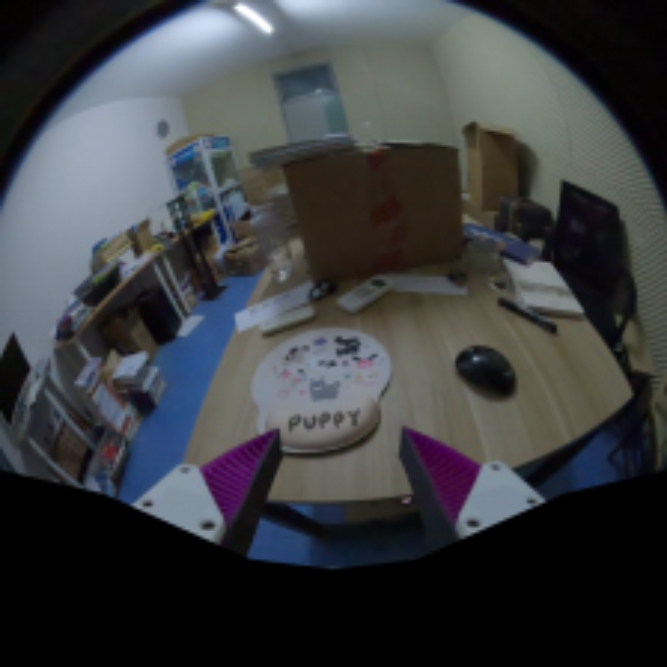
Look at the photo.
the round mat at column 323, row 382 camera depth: 40 cm
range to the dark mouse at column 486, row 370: 32 cm
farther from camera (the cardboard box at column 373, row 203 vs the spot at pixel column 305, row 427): The cardboard box at column 373, row 203
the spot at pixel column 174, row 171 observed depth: 253 cm
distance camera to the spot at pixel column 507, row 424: 27 cm
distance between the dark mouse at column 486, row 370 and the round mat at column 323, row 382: 25 cm
